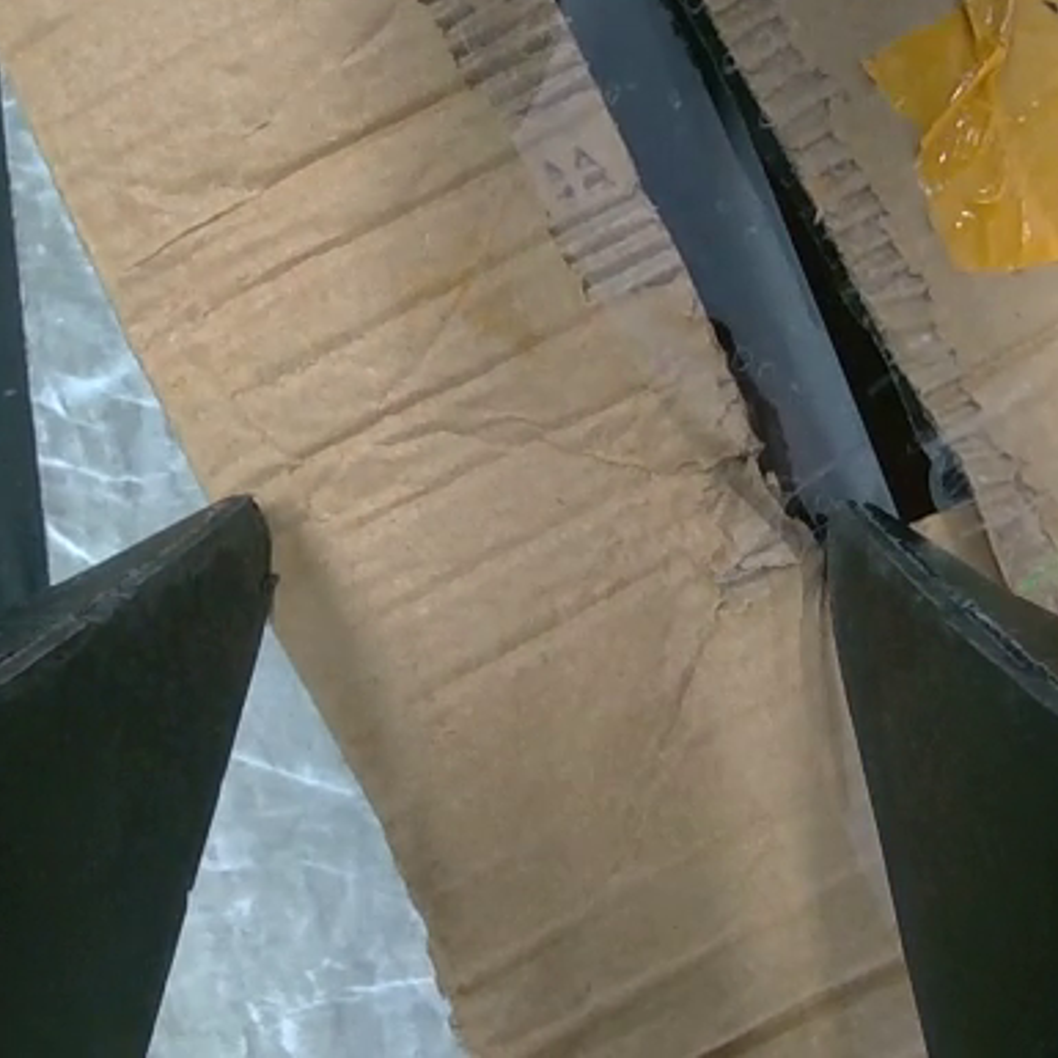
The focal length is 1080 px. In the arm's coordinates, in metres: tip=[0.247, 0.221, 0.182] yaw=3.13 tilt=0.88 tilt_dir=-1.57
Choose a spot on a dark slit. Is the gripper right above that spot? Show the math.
Dark slit: pixel (713, 248)
Going straight down, the gripper lands at: (543, 526)
Error right in the picture ≈ 0.023 m
Error up in the picture ≈ 0.037 m
Picture right, in the arm's axes = (cos(yaw), sin(yaw)) = (cos(3.13), sin(3.13)) = (-1.000, 0.012)
Picture up, in the arm's axes = (-sin(yaw), cos(yaw)) = (-0.012, -1.000)
Move = error right × picture right + error up × picture up = 0.023 × (-1.000, 0.012) + 0.037 × (-0.012, -1.000) = (-0.023, -0.037) m
Goal = tip + move = (0.247, 0.221) + (-0.023, -0.037) = (0.224, 0.184) m
Distance to move = √((-0.023)² + (-0.037)²) = 0.044 m
Lined up (within 0.02 m)? 0.044 ≥ 0.02, so no
